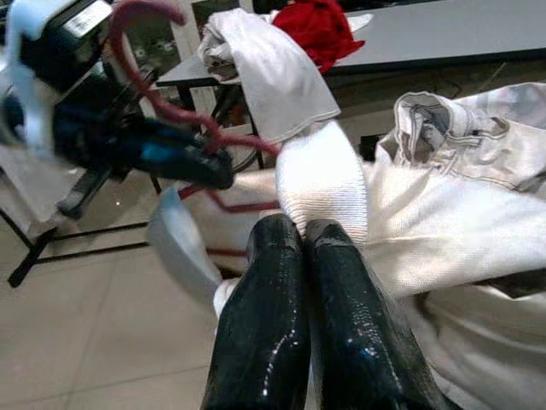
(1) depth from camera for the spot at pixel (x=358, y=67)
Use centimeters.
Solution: around 87.2 centimeters
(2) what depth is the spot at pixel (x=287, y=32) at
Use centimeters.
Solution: around 90.5 centimeters
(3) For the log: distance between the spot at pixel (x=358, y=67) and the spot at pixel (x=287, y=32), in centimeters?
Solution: around 21.0 centimeters
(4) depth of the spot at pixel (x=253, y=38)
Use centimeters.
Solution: around 88.1 centimeters
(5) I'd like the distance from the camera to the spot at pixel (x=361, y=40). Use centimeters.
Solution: around 96.6 centimeters
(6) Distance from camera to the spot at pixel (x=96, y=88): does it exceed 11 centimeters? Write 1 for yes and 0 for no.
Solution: 1
